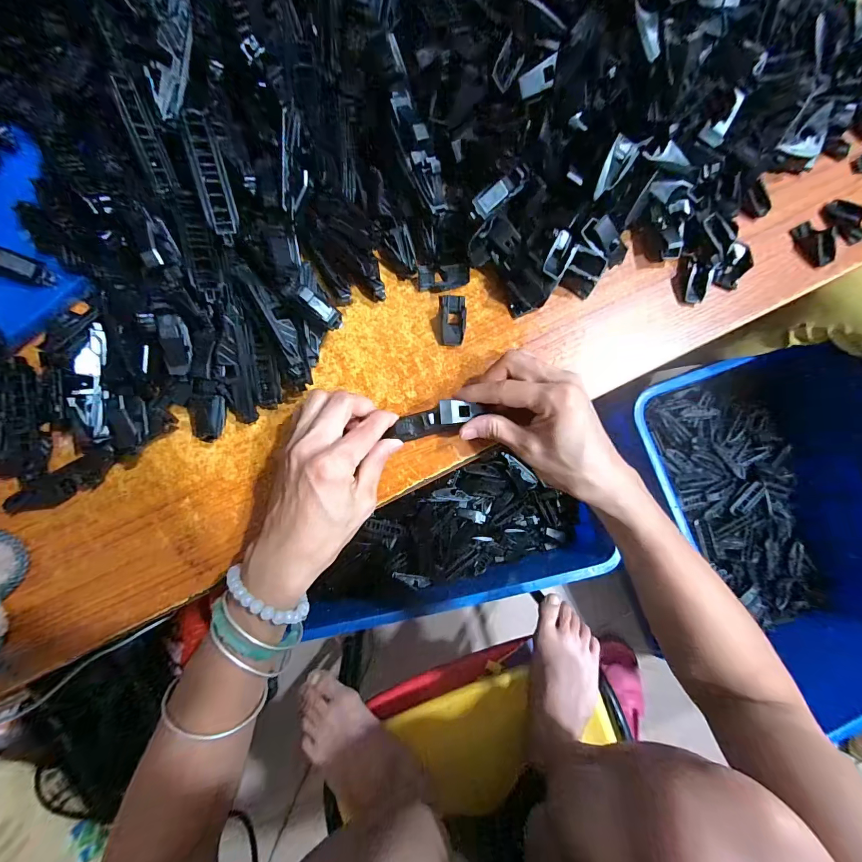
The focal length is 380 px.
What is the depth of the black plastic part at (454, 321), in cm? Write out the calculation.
Edge pixels: (452, 294), (452, 347)
True size ≈ 4.2 cm
Size in the image = 347 − 294 = 53 px
Depth = focal length × true size ÷ size in the image = 380 × 4.2 ÷ 53 = 30.1 cm
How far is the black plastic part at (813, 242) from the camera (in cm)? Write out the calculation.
Edge pixels: (792, 244), (837, 244)
True size ≈ 3.8 cm
Size in the image = 837 − 792 = 45 px
Depth = focal length × true size ÷ size in the image = 380 × 3.8 ÷ 45 = 32.1 cm
